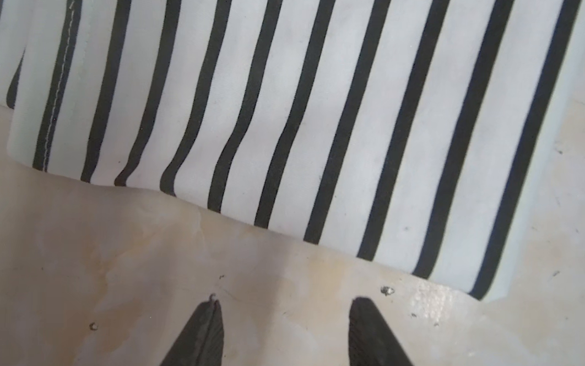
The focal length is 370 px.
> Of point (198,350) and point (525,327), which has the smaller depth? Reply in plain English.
Of the two, point (198,350) and point (525,327), the one nearest the camera is point (198,350).
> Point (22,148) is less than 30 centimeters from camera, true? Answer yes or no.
Yes
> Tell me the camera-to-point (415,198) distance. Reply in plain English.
The distance between the lens and point (415,198) is 14.6 centimeters.
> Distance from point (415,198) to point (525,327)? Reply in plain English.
From point (525,327) to point (415,198) it is 6.1 centimeters.
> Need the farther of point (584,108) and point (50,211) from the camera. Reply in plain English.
Of point (584,108) and point (50,211), the one with the larger depth is point (50,211).
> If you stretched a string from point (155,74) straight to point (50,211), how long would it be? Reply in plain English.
The vector from point (155,74) to point (50,211) has a length of 7.3 centimeters.
